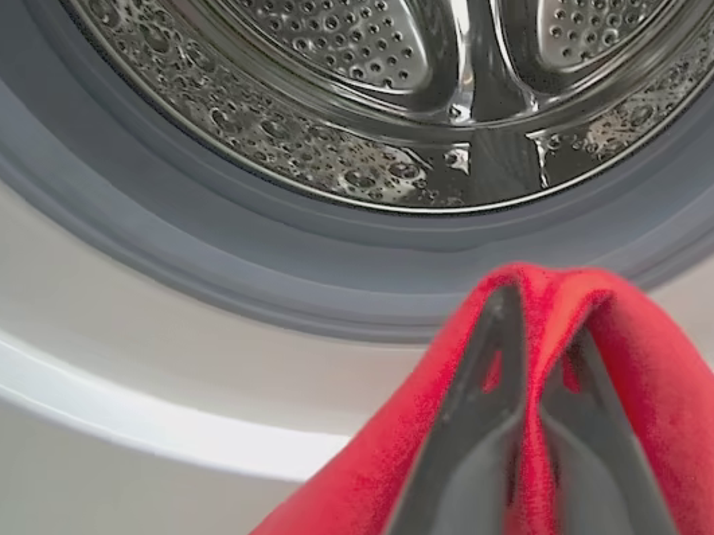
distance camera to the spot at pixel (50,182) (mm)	232
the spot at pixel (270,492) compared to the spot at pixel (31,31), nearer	spot at pixel (31,31)
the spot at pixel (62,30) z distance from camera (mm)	258
